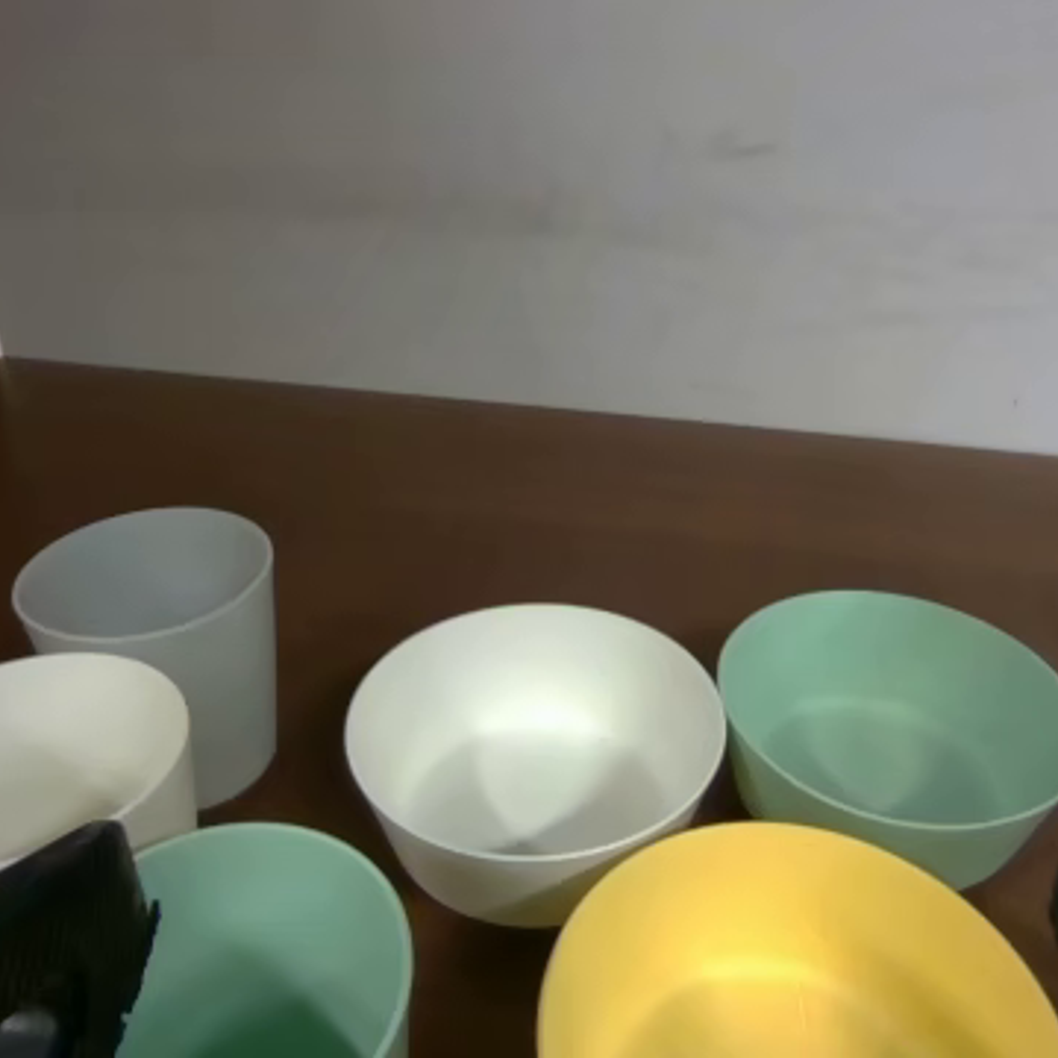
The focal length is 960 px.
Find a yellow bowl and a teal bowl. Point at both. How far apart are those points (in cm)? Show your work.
Yellow bowl: at (762, 941), depth ≈ 26.6 cm
Teal bowl: at (912, 745), depth ≈ 36.1 cm
Offset across the image ≈ 7.9 cm
Depth offset = 36.1 - 26.6 = 9.5 cm
Distance = √(offset across the image² + depth offset²) = √(7.9² + 9.5²) = 12.4 cm
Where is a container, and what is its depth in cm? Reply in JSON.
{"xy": [533, 718], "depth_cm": 35.6}
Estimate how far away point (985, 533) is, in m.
0.51
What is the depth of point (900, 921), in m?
0.25
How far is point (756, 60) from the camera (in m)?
0.52
